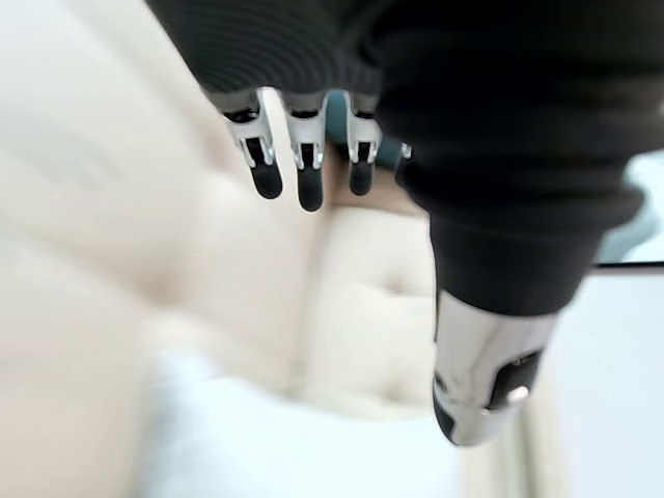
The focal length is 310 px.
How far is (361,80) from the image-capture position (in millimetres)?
67

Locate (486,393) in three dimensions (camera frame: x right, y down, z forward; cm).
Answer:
(3.7, 3.5, 8.0)

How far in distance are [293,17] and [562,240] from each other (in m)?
0.063

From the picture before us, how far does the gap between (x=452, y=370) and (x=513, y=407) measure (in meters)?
0.018

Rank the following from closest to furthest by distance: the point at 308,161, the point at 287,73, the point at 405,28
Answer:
the point at 405,28 < the point at 287,73 < the point at 308,161

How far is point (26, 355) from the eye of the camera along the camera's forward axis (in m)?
0.171

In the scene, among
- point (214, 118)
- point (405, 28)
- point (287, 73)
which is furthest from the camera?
point (214, 118)

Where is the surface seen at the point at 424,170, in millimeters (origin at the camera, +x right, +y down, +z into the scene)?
(17, -17, 63)

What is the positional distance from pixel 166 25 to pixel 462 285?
3.31 inches

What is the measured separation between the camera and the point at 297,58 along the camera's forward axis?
0.067m

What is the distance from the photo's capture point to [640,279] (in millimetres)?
763

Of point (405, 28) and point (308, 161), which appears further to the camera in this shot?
point (308, 161)

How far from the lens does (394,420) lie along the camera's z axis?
49.4cm

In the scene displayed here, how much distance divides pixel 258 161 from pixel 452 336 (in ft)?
0.426

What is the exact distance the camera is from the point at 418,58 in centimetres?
5.2

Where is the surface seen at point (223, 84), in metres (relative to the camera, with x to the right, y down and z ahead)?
(-0.030, -0.044, 0.081)

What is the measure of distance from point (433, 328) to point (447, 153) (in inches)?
22.74

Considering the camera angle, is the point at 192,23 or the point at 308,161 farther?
the point at 308,161

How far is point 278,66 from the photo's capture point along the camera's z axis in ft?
0.233

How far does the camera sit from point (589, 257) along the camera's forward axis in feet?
0.199

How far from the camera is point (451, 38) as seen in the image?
47mm

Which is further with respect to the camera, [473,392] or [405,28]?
[473,392]

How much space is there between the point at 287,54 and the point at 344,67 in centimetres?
1.3
